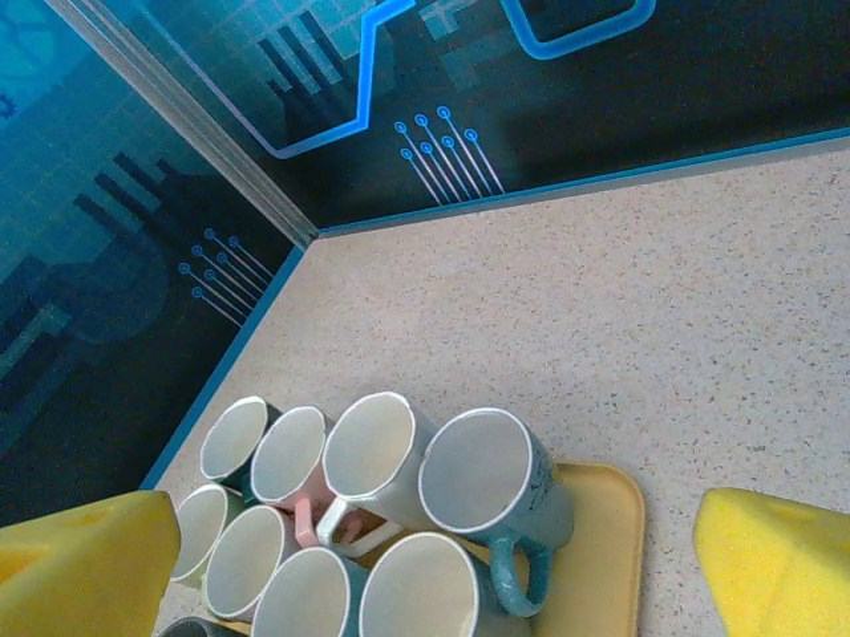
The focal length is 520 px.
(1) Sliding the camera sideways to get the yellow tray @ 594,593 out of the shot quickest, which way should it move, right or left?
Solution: left
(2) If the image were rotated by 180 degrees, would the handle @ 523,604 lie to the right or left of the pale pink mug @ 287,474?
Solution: left
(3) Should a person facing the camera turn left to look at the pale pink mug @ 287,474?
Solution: no
